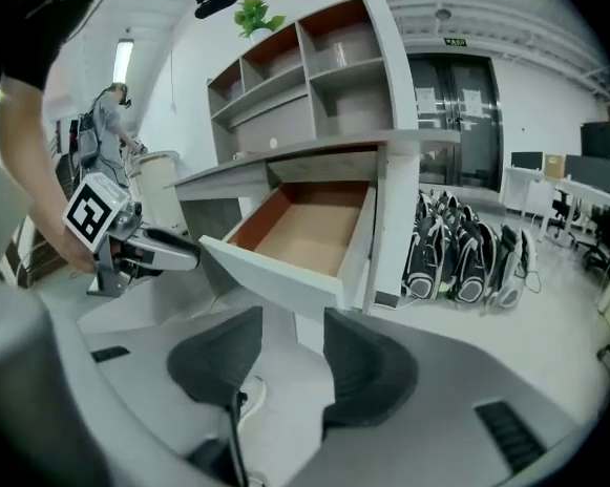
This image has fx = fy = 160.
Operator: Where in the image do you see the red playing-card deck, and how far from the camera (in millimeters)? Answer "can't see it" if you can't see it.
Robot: can't see it
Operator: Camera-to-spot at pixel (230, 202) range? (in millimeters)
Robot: 842
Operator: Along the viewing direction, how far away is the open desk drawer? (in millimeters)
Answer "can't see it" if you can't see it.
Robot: 274
